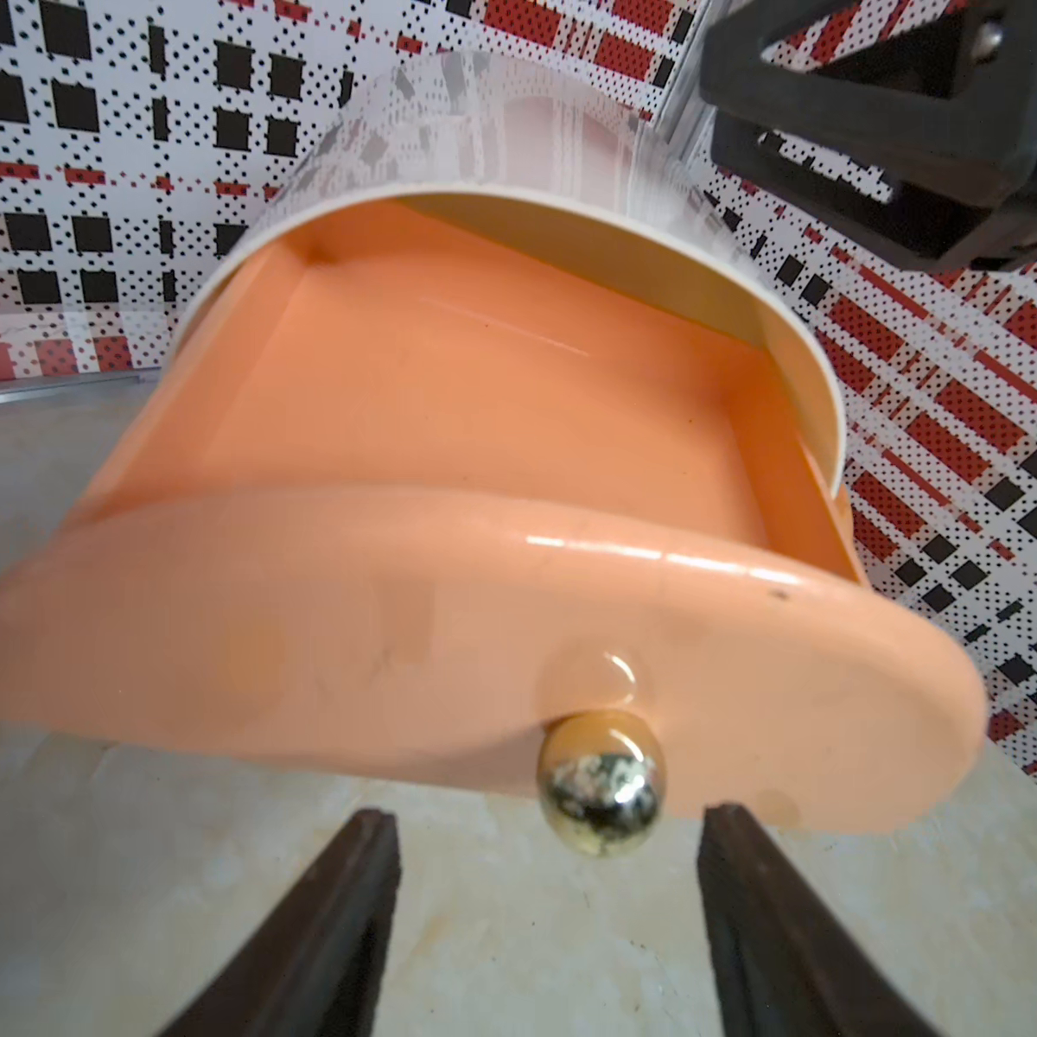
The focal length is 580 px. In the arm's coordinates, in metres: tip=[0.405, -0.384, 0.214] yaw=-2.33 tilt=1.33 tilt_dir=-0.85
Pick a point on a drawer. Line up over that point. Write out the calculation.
Drawer: pixel (468, 629)
Where the gripper would land: (544, 841)
Gap right in the picture ≈ -0.022 m
Gap up in the picture ≈ 0.014 m
Picture right, in the arm's axes = (cos(yaw), sin(yaw)) = (cos(-2.33), sin(-2.33)) = (-0.688, -0.725)
Picture up, in the arm's axes = (-sin(yaw), cos(yaw)) = (0.725, -0.688)
Move = gap right × picture right + gap up × picture up = -0.022 × (-0.688, -0.725) + 0.014 × (0.725, -0.688) = (0.025, 0.006) m
New position = tip + move = (0.405, -0.384) + (0.025, 0.006) = (0.430, -0.378) m
Distance to move = √(0.025² + 0.006²) = 0.026 m
Lined up to begin with (within 0.02 m)? 0.026 ≥ 0.02, so no
